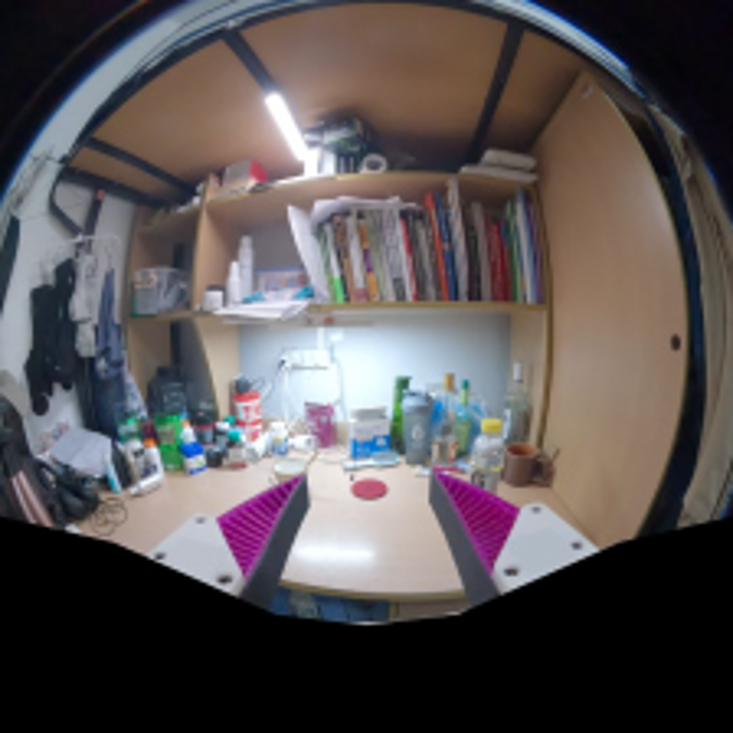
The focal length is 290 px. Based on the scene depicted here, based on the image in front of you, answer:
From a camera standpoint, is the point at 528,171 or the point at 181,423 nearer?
the point at 528,171

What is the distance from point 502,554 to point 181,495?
31.04 inches

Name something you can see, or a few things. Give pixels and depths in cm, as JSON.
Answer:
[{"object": "desk", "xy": [368, 544], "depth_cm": 48.4}]

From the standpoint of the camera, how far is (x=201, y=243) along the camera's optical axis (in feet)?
2.34

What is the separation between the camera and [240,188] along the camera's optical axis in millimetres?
689

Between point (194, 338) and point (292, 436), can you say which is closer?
point (292, 436)

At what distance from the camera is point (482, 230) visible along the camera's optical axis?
672 millimetres

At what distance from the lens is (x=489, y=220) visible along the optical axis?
0.71m

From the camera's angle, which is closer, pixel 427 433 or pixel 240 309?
pixel 240 309

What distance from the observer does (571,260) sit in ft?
1.73

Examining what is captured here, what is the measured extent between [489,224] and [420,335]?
498 millimetres

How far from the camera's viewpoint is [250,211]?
0.77 meters

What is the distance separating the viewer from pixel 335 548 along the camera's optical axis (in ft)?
1.55

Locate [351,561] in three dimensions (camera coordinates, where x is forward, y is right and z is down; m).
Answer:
(0.434, -0.030, 0.361)

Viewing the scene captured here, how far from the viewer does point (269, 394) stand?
113.7 cm

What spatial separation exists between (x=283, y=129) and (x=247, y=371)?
93.0cm

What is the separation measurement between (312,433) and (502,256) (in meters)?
0.84

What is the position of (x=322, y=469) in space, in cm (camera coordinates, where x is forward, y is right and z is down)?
(81.6, -13.9, 31.6)
